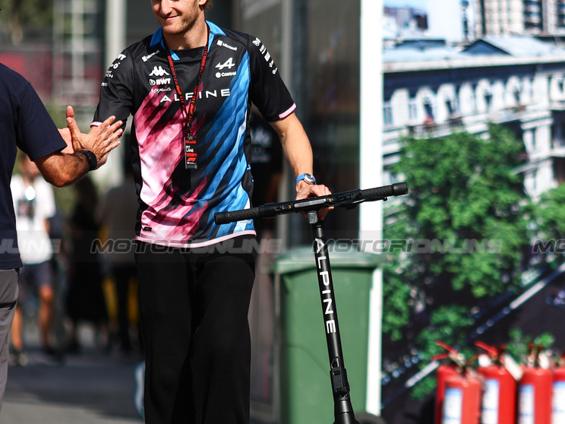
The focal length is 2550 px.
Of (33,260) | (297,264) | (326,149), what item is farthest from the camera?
(33,260)

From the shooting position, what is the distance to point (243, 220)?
29.0 feet

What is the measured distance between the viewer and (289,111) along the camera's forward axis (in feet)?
30.5

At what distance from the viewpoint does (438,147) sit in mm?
14369

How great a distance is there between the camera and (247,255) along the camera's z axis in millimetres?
9132

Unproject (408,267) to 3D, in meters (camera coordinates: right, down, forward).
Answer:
(0.72, 0.32, 14.42)

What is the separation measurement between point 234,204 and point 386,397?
18.3 ft

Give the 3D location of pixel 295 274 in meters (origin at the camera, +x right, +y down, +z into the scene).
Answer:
(0.07, 0.34, 13.87)

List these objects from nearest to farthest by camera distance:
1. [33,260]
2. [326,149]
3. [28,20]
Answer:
[326,149] < [33,260] < [28,20]

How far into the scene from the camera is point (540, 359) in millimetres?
14123

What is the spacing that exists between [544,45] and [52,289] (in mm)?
10366

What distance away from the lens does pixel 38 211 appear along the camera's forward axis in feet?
75.6

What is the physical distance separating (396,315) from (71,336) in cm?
1396

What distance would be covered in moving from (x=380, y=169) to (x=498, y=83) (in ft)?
2.92

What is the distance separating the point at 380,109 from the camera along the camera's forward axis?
14.2 m

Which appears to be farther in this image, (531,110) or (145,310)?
(531,110)

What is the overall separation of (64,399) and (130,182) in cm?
613

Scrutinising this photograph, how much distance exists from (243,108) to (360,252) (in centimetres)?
482

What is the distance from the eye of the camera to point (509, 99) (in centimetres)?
1459

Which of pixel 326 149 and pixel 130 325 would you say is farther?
pixel 130 325

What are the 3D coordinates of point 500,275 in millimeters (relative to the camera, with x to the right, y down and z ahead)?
(1243, 362, 14544)

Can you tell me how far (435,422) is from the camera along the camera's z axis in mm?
14286
